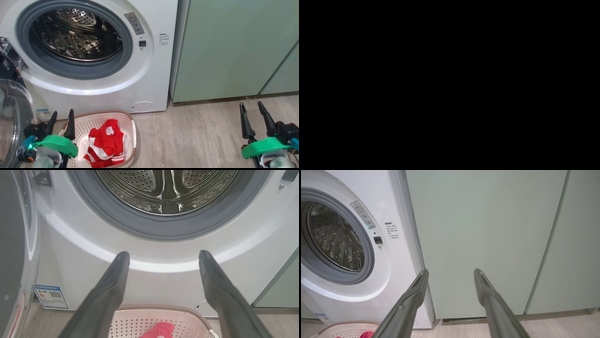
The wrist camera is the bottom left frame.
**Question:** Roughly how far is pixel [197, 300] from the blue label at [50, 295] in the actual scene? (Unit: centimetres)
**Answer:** about 40.4 centimetres

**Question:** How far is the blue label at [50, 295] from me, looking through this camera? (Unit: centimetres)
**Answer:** about 51.0 centimetres

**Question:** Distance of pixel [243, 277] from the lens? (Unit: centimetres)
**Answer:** about 42.1 centimetres

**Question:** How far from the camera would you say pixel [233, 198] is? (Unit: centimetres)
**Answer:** about 31.0 centimetres

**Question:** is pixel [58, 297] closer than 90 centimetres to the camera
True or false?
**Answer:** true

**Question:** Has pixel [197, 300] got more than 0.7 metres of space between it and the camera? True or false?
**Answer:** false

